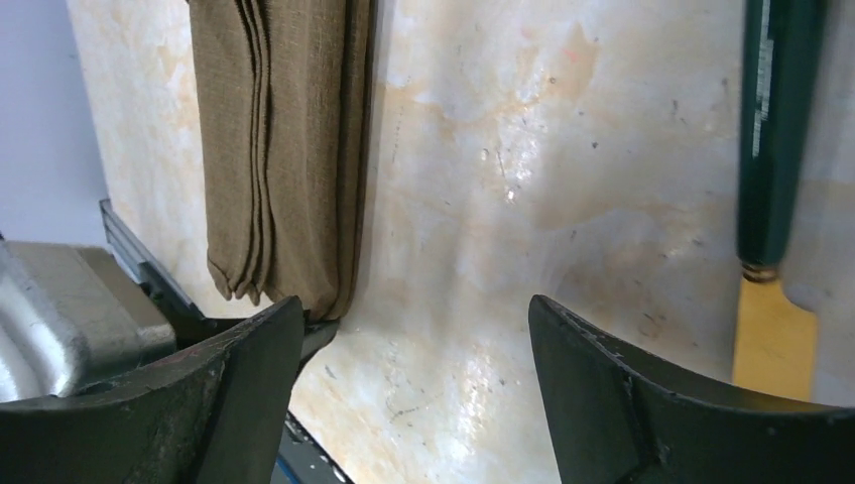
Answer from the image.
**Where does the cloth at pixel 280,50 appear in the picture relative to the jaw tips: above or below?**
Above

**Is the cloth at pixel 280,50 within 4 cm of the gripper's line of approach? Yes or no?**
No

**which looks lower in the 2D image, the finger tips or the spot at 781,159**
The finger tips

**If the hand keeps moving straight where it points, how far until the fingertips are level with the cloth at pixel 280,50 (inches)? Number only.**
5.4

